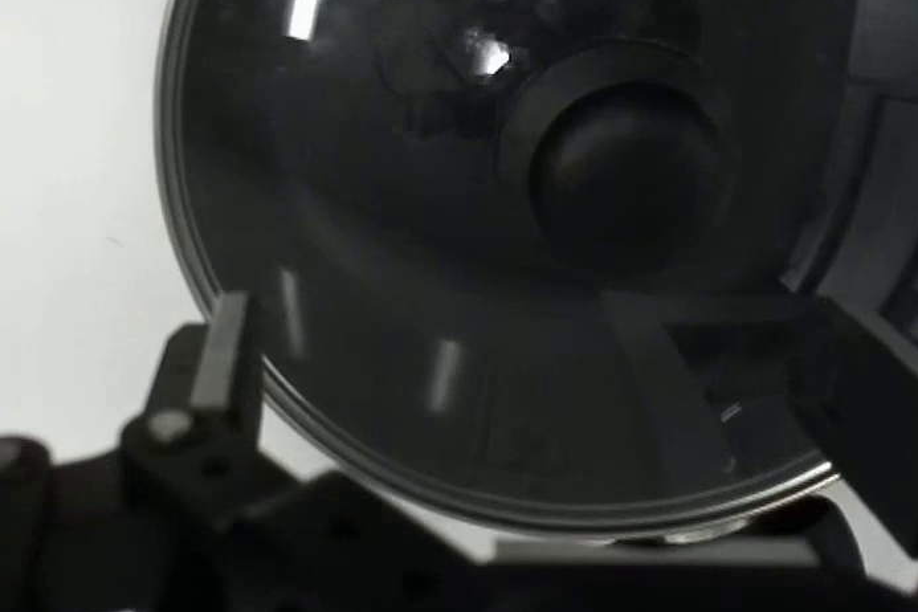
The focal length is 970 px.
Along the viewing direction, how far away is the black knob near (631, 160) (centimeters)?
20.9cm

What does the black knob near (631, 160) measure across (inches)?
1.7in

